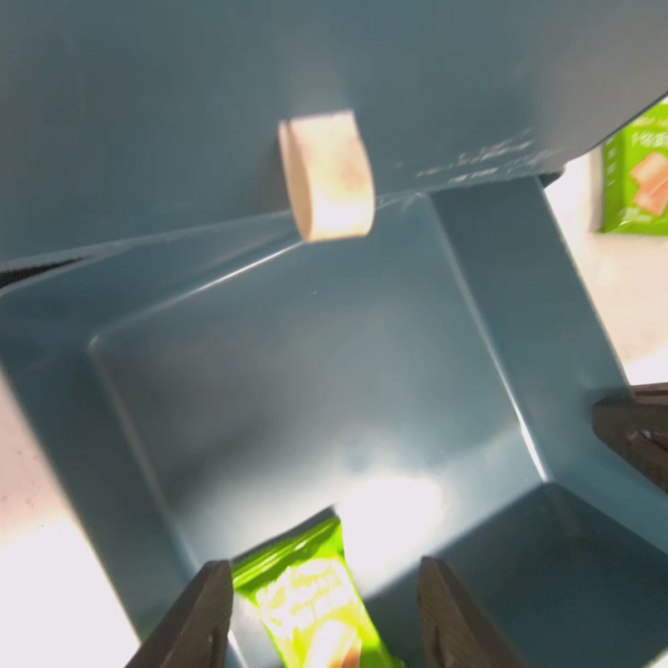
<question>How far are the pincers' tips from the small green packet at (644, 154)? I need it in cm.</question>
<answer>27.7 cm.</answer>
